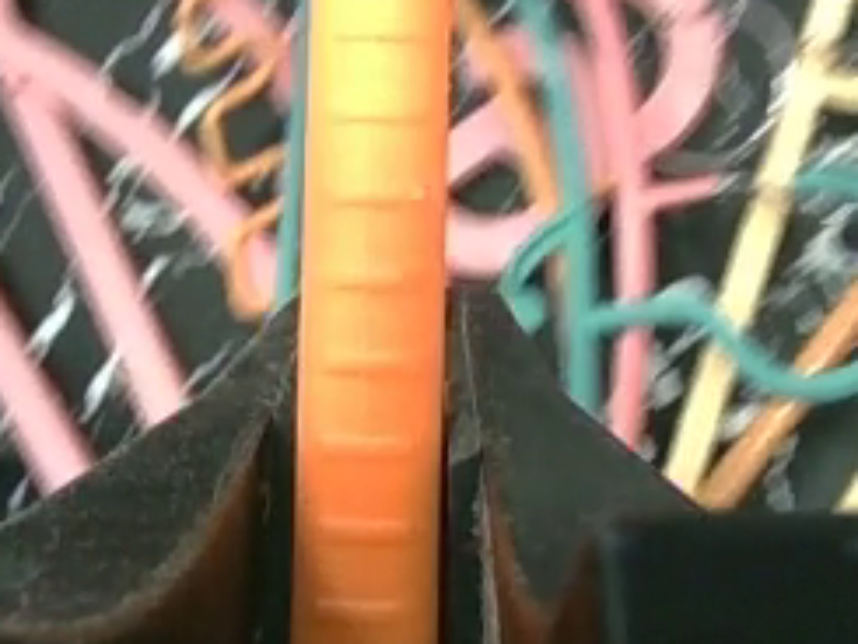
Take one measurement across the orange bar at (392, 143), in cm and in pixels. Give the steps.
Physical span ≈ 1.0 cm
Endpoints: (305, 142), (441, 144)
Apparent span = √((441 - 305)² + (144 - 142)²) = 136 px
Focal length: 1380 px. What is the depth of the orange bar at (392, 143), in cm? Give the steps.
Distance = focal length × physical span / apparent span = 1380 × 1.0 / 136 = 10.1 cm
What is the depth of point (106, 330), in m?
0.478
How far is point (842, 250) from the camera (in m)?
0.380
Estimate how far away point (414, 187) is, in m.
0.104
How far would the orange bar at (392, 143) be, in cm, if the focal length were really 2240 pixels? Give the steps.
Distance = focal length × physical span / apparent span = 2240 × 1.0 / 136 = 16.5 cm
